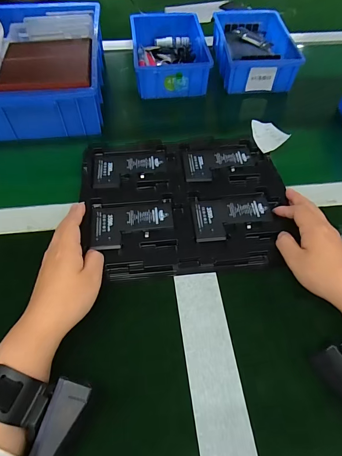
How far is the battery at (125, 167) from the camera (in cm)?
43.8
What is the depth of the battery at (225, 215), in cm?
39.1
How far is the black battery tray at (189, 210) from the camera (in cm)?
40.9
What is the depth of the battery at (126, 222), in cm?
38.2
